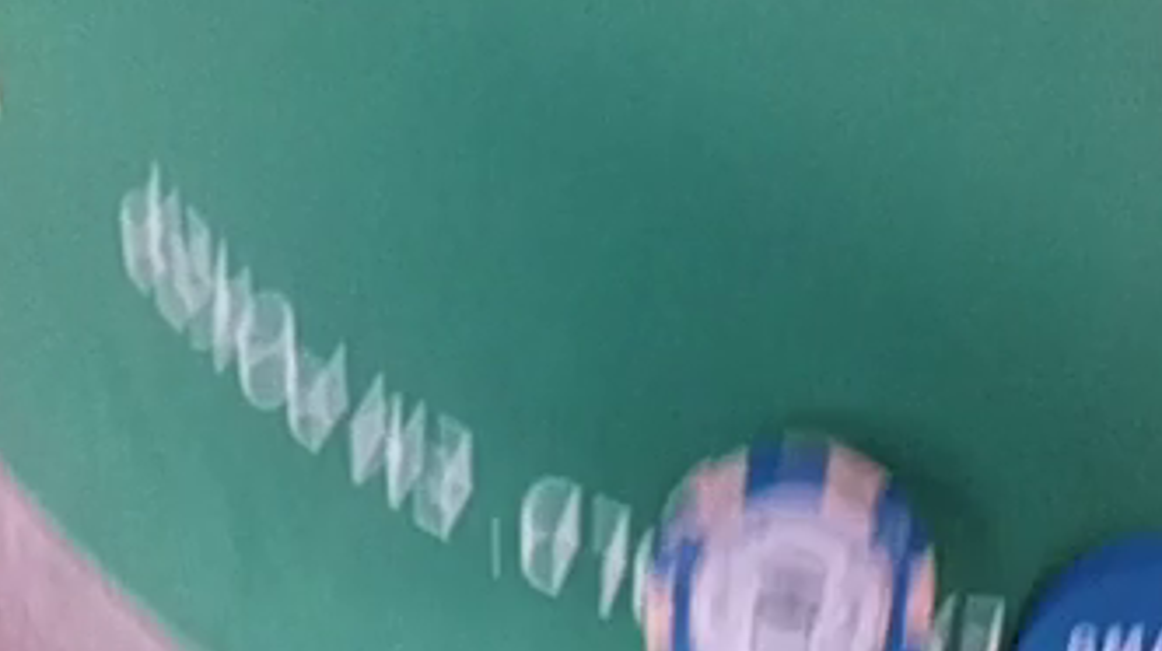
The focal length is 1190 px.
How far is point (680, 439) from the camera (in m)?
0.179
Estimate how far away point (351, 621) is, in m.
0.177
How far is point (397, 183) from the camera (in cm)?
17.6
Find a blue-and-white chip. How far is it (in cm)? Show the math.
Position in the image: (789, 582)
Edge pixels: (645, 600), (932, 600)
Span in pixels = 932 - 645 = 287 px
Real span ≈ 4.0 cm
Depth = focal length * real span / span in pixels = 1190 * 4.0 / 287 = 16.6 cm
